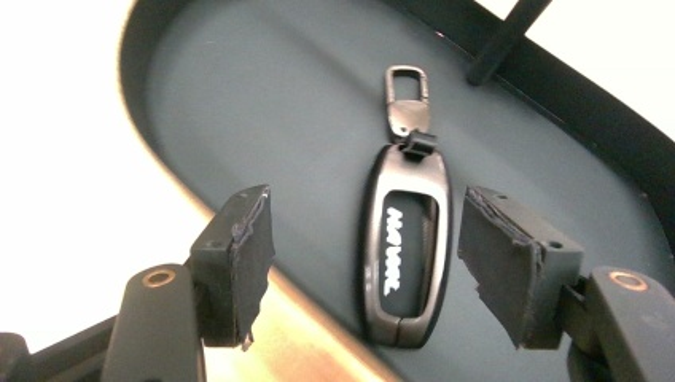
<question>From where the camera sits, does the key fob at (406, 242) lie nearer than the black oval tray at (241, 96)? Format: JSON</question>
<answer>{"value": true}</answer>
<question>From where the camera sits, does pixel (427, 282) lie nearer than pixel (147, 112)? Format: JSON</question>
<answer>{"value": true}</answer>
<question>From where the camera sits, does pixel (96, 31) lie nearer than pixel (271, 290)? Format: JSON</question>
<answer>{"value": false}</answer>
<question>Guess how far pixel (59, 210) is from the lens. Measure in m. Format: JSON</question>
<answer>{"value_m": 0.163}</answer>
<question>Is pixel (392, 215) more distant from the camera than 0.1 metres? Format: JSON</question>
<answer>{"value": true}</answer>
